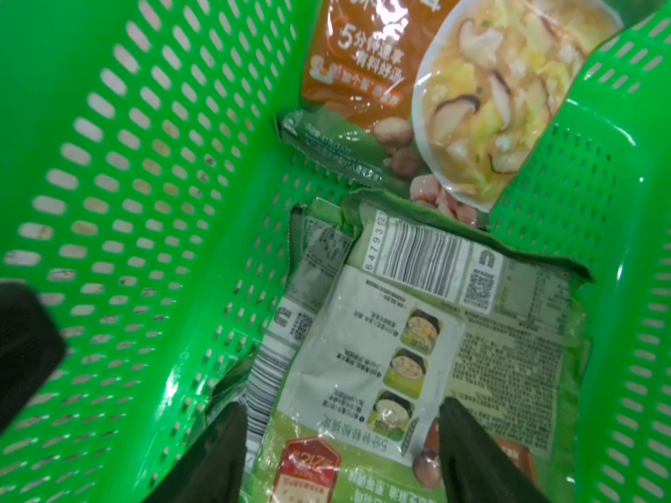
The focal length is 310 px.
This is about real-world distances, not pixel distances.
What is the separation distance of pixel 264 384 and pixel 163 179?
8.4cm

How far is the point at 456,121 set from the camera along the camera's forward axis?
5.26 inches

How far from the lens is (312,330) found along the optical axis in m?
0.129

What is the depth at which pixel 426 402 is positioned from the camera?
13.0 cm

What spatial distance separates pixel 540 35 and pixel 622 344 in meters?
0.139

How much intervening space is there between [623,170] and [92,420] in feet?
0.895

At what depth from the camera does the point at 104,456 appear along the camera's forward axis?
13.5cm

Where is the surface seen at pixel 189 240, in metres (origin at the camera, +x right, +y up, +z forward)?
(-0.065, 0.005, 0.136)

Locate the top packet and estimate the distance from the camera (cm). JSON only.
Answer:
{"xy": [360, 353], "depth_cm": 12.9}

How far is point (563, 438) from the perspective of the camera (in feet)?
0.430

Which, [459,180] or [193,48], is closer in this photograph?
[193,48]

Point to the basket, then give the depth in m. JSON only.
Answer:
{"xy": [133, 174], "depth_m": 0.101}

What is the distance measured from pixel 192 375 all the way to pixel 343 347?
79mm

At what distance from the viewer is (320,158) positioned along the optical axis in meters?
0.149

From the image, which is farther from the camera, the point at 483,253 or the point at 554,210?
the point at 554,210

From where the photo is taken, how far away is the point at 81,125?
3.21 inches

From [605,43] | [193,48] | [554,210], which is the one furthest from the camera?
[554,210]

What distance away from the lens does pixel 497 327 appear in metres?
0.133

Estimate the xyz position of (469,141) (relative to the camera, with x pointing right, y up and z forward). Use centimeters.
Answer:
(6.1, 4.7, 13.5)
